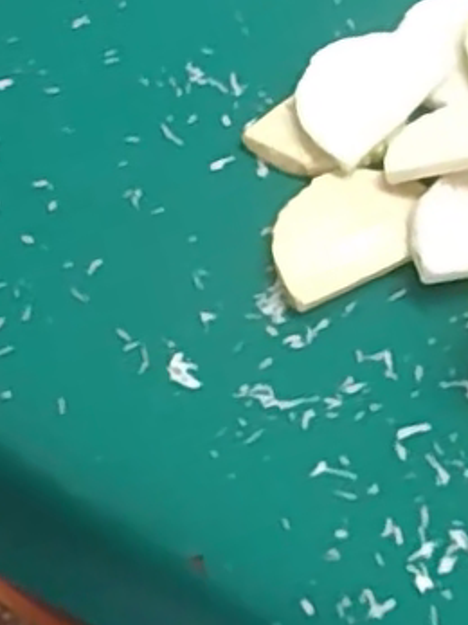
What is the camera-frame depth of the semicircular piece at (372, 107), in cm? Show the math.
Edges: (314, 146), (430, 30)
Real size parallel to the image plane: about 6.5 cm
Apparent size = sqrt((430 - 314)^2 + (146 - 30)^2) = 164 px
Focal length: about 1030 px
Depth = focal length * real size / apparent size = 1030 * 6.5 / 164 = 40.8 cm
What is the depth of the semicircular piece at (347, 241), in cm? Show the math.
Edges: (270, 240), (407, 240)
Real size parallel to the image plane: about 4.9 cm
Apparent size = 407 - 270 = 137 px
Depth = focal length * real size / apparent size = 1030 * 4.9 / 137 = 36.8 cm
